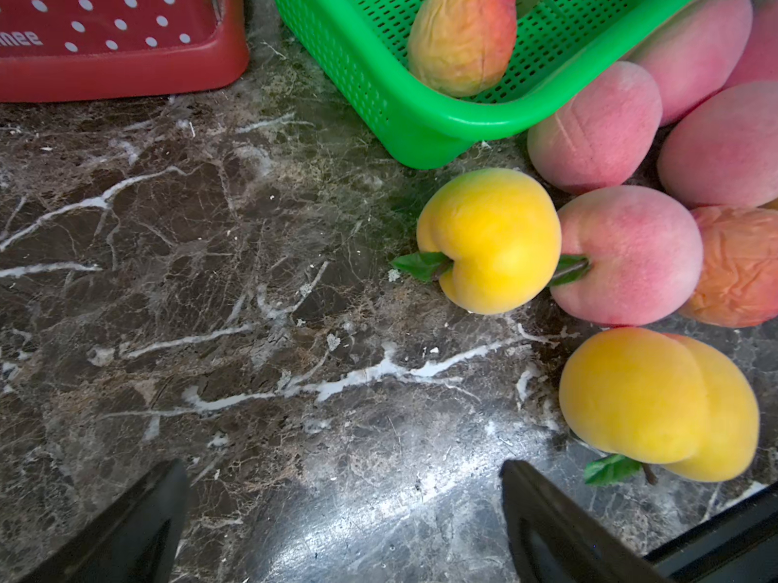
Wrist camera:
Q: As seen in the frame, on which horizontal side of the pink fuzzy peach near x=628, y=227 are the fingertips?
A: left
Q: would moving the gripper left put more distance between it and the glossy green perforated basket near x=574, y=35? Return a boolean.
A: True
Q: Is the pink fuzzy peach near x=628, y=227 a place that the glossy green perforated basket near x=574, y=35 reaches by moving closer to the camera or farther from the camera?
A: closer
